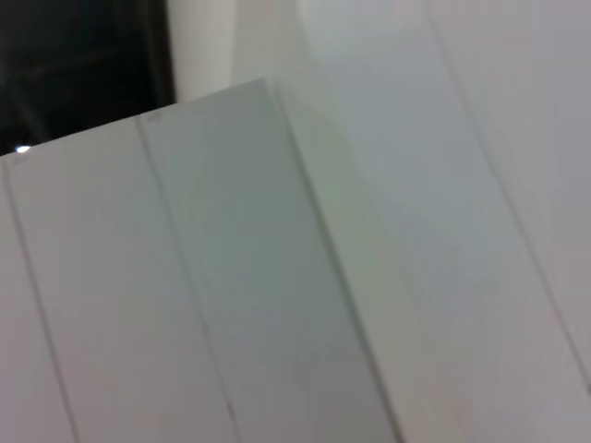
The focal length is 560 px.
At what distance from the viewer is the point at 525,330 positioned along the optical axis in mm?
667

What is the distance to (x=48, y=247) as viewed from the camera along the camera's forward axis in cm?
127.7

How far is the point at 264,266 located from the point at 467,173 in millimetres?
676

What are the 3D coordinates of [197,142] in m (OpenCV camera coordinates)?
(-0.245, -0.189, 1.314)

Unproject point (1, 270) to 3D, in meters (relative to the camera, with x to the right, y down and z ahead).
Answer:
(-0.674, 0.107, 1.267)

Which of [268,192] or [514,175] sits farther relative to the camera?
[268,192]

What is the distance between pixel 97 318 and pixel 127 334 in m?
0.077

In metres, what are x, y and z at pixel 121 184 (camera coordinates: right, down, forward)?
(-0.417, -0.090, 1.301)

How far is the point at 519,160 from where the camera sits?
1.923ft

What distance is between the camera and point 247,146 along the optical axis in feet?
4.301

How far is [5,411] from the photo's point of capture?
1.206 meters

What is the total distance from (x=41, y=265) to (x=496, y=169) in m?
1.041

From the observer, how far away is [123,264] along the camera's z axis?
127.0 cm

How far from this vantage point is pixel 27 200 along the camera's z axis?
1.298 m

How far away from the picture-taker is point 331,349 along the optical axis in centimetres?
123.0

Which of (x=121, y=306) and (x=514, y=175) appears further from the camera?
(x=121, y=306)

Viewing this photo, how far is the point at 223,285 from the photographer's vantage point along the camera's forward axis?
1.261 metres

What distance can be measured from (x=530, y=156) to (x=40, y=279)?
1.089 metres

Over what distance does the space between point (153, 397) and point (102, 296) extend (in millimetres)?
249

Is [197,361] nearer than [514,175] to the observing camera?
No

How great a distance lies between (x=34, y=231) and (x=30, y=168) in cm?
14.9
